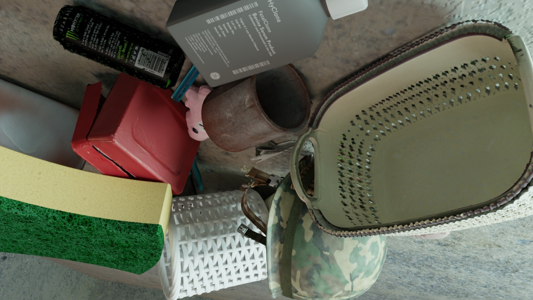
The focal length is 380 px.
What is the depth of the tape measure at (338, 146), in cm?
54.1
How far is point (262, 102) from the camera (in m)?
0.423
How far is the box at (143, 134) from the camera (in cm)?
54.2
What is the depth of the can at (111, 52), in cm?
43.9
